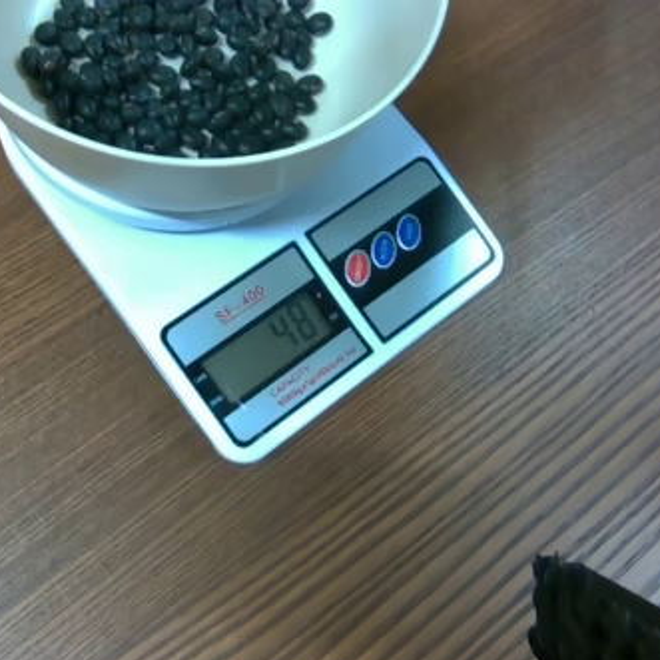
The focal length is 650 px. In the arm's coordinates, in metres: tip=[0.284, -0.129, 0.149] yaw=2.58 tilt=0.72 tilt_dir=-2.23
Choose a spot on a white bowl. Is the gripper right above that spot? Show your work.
White bowl: pixel (373, 50)
Going straight down, the gripper lands at: (206, 555)
Error right in the image ≈ 0.056 m
Error up in the image ≈ 0.180 m
Image right, in the arm's axes = (cos(yaw), sin(yaw)) = (cos(2.58), sin(2.58)) = (-0.846, 0.533)
Image up, in the arm's axes = (-sin(yaw), cos(yaw)) = (-0.533, -0.846)
Move = error right * image right + error up * image up = 0.056 * (-0.846, 0.533) + 0.180 * (-0.533, -0.846) = (-0.143, -0.122) m
New position = tip + move = (0.284, -0.129) + (-0.143, -0.122) = (0.141, -0.251) m
Length of the move = sqrt((-0.143)^2 + (-0.122)^2) = 0.188 m
Lined up (within 0.02 m)? 0.188 >= 0.02, so no
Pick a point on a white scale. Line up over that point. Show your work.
White scale: pixel (272, 302)
Going straight down, the gripper lands at: (206, 555)
Error right in the image ≈ 0.023 m
Error up in the image ≈ 0.097 m
Image right, in the arm's axes = (cos(yaw), sin(yaw)) = (cos(2.58), sin(2.58)) = (-0.846, 0.533)
Image up, in the arm's axes = (-sin(yaw), cos(yaw)) = (-0.533, -0.846)
Move = error right * image right + error up * image up = 0.023 * (-0.846, 0.533) + 0.097 * (-0.533, -0.846) = (-0.071, -0.070) m
New position = tip + move = (0.284, -0.129) + (-0.071, -0.070) = (0.213, -0.199) m
Length of the move = sqrt((-0.071)^2 + (-0.070)^2) = 0.100 m
Already lined up (within 0.02 m)? 0.100 >= 0.02, so no
